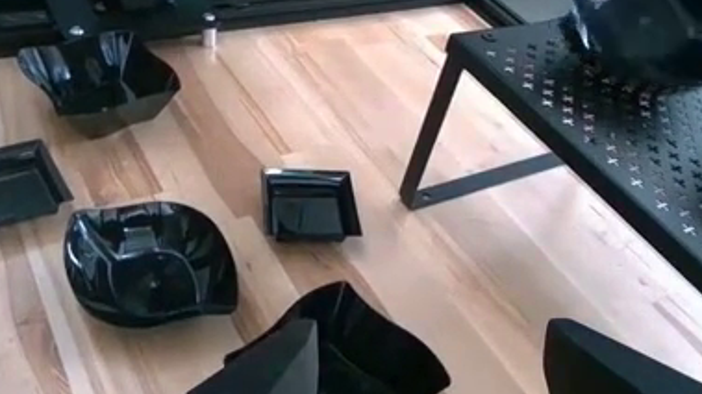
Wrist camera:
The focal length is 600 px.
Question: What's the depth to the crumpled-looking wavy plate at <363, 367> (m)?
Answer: 0.332

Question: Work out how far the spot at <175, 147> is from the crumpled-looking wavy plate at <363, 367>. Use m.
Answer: 0.219

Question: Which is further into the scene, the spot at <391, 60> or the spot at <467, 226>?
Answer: spot at <391, 60>

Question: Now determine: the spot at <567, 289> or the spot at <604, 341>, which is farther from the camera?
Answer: spot at <567, 289>

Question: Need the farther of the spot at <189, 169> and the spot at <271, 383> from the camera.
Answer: spot at <189, 169>

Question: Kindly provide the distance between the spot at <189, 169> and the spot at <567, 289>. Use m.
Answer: 0.277

